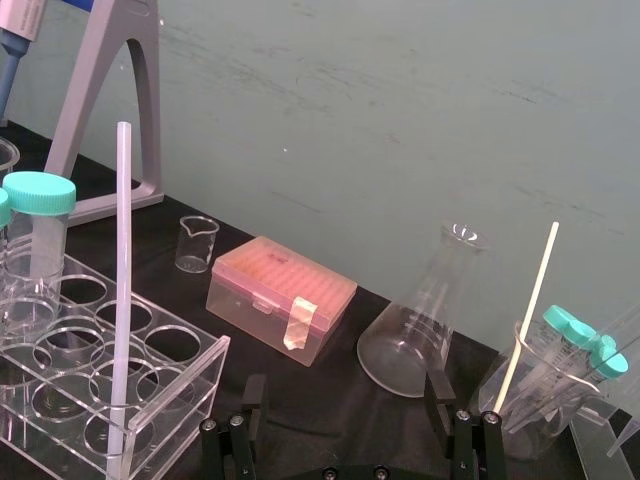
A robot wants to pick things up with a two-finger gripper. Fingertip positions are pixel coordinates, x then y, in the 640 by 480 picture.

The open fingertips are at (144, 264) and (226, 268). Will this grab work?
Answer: No

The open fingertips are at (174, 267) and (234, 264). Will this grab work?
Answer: No

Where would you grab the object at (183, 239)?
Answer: [[164, 243], [223, 254]]

